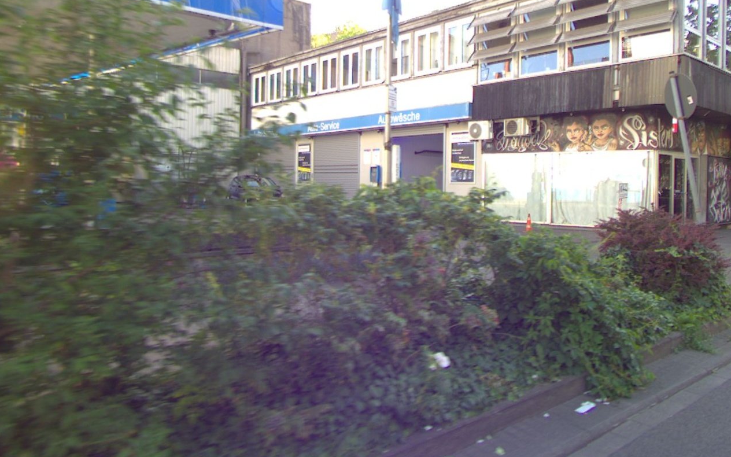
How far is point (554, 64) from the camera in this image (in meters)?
17.0

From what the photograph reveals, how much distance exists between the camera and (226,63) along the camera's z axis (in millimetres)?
28719

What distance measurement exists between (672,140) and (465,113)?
6155 millimetres

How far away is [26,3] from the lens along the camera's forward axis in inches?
86.5

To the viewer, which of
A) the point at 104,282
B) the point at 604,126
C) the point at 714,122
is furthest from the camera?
the point at 714,122

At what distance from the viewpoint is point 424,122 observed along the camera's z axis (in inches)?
836

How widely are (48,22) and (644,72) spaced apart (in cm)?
1529

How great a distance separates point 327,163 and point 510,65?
31.5 ft

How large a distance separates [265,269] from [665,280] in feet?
15.7

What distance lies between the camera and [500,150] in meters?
19.0

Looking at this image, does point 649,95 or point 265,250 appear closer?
point 265,250

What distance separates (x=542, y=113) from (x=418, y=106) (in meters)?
4.52

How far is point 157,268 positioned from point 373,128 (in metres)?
17.6

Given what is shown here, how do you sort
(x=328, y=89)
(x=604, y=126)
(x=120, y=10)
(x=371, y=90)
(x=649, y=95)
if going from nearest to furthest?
(x=120, y=10) → (x=649, y=95) → (x=604, y=126) → (x=371, y=90) → (x=328, y=89)

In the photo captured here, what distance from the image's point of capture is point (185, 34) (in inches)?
110

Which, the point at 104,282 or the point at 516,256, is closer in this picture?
the point at 516,256

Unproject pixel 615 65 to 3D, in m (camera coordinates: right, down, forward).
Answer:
(6.74, -4.25, 15.37)

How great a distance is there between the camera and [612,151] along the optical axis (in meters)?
17.1

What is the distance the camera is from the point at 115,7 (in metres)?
3.04

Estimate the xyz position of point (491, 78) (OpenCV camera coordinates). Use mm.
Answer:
(4079, -4701, 18466)

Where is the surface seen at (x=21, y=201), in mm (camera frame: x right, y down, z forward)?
(-1451, -109, 2385)

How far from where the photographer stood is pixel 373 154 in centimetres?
2356
